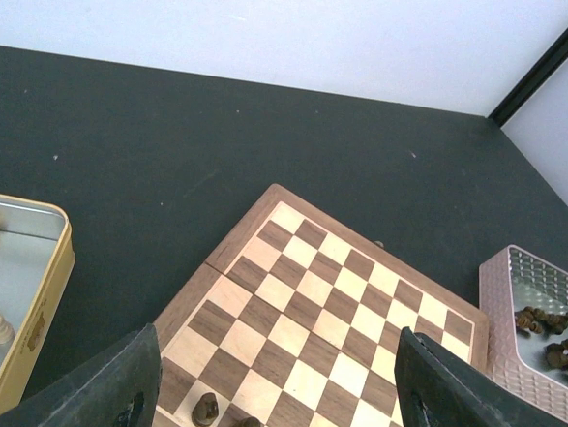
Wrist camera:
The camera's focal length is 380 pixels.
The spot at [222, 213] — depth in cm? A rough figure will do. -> That's 42cm.
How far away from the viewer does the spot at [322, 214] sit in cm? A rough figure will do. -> 44cm.
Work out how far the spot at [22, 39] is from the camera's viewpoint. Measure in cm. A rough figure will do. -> Somewhere near 50cm.
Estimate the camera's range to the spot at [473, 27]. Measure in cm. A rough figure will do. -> I'd estimate 68cm.
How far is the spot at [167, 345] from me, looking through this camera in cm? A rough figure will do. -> The camera is 29cm from the spot at [167, 345].
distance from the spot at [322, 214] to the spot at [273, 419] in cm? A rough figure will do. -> Straight line: 23cm.
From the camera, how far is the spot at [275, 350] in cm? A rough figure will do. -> Somewhere near 32cm.
